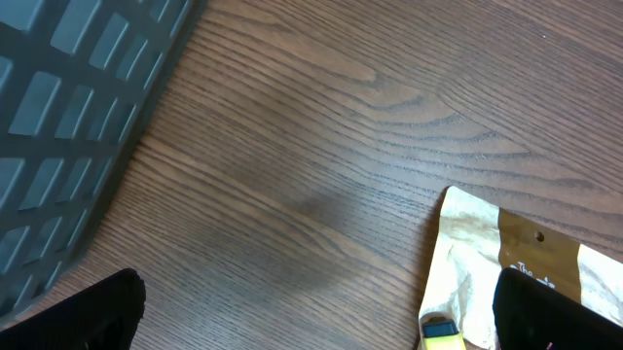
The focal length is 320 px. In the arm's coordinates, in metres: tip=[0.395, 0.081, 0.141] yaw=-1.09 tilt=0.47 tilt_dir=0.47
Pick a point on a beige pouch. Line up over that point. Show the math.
Beige pouch: at (490, 241)
Going straight down, the gripper lands at: (310, 223)
Error right in the picture ≈ 0.129 m
Error up in the picture ≈ -0.010 m
Picture right, in the arm's axes = (cos(yaw), sin(yaw)) = (cos(-1.09), sin(-1.09)) = (0.462, -0.887)
Picture up, in the arm's axes = (-sin(yaw), cos(yaw)) = (0.887, 0.462)
Move = error right * picture right + error up * picture up = 0.129 * (0.462, -0.887) + (-0.010) * (0.887, 0.462) = (0.051, -0.119) m
Target = tip + move = (0.395, 0.081) + (0.051, -0.119) = (0.446, -0.038) m
Distance to move = sqrt(0.051^2 + (-0.119)^2) = 0.129 m
Lined up already (within 0.02 m)? 0.129 >= 0.02, so no
